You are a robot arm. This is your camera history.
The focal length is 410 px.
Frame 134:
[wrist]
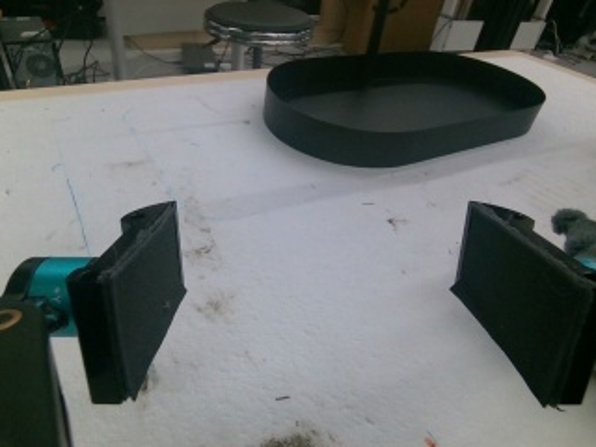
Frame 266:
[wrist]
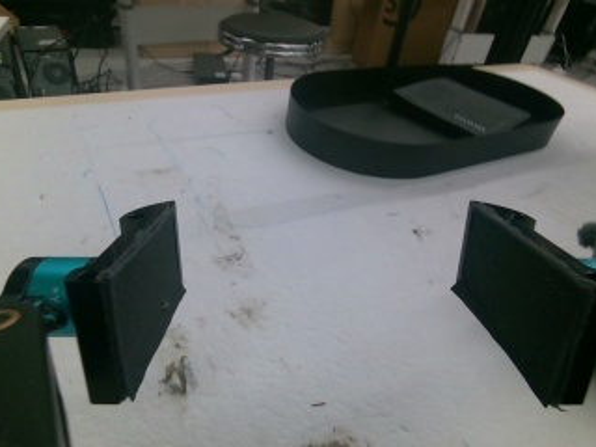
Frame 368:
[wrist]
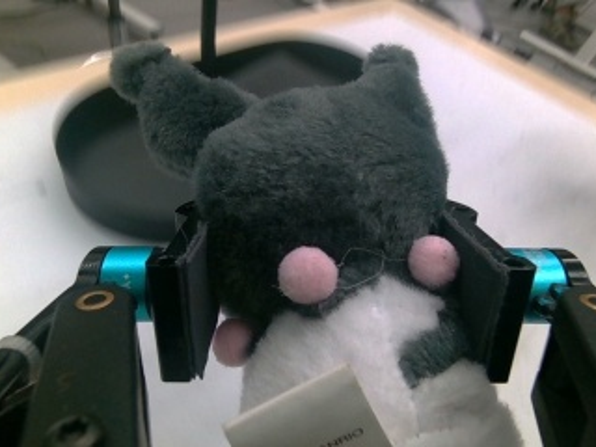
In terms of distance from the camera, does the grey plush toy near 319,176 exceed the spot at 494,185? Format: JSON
{"value": false}
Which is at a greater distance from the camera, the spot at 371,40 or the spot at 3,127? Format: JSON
{"value": "spot at 371,40"}
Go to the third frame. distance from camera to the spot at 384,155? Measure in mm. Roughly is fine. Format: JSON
{"value_mm": 89}
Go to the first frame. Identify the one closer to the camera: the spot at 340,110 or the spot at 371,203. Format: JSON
{"value": "spot at 371,203"}
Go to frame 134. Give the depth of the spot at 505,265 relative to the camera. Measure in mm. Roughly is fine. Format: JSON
{"value_mm": 89}
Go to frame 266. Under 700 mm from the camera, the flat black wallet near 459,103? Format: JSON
{"value": true}
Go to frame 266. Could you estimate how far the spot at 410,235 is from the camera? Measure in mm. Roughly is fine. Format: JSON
{"value_mm": 257}
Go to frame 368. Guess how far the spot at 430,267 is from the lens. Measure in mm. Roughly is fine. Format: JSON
{"value_mm": 84}
